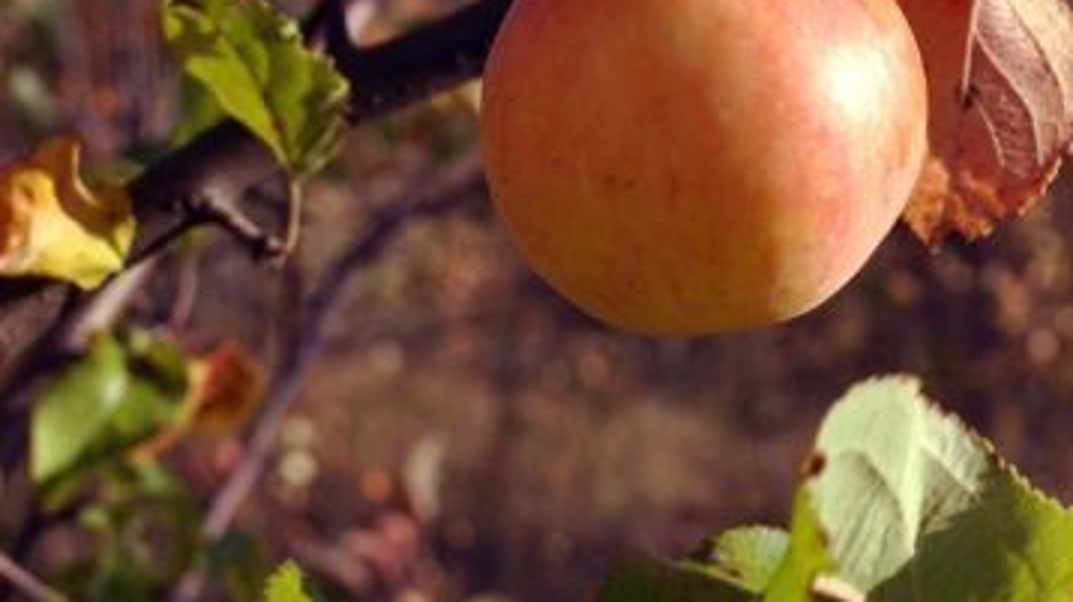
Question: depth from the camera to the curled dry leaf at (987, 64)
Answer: 44.6 cm.

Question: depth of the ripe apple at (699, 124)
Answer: 39.0 cm.

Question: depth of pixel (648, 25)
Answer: 38.9 cm.

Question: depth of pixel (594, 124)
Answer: 38.8 cm.

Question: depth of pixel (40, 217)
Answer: 43.8 cm.

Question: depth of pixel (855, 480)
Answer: 34.6 cm.

